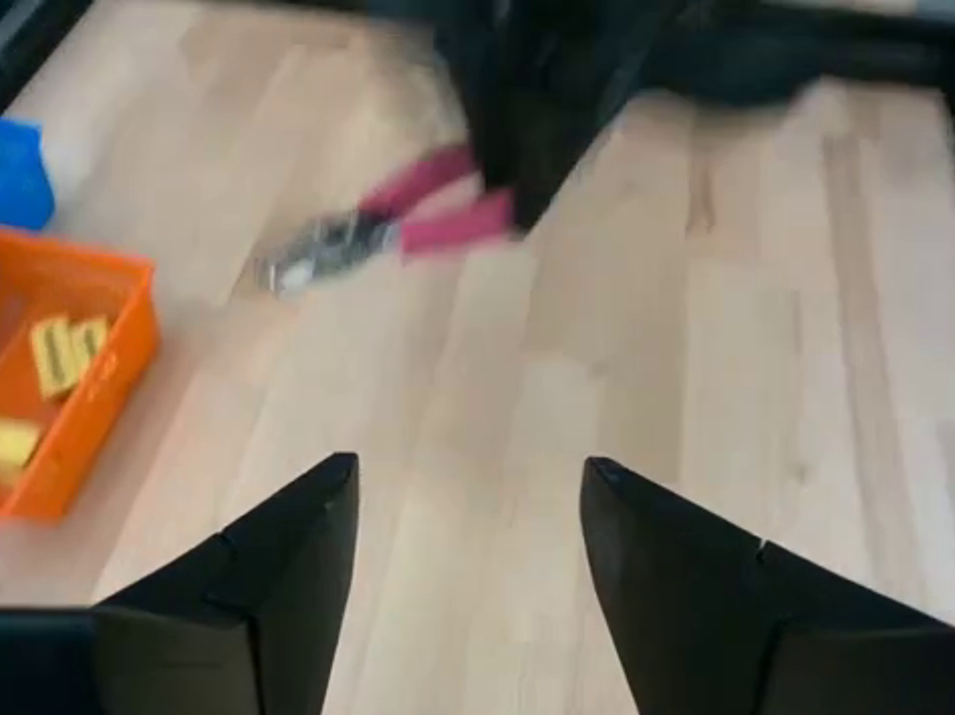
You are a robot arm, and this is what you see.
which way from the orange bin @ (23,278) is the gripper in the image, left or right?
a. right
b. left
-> a.
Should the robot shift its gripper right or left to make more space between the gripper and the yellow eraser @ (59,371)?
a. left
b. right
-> b.
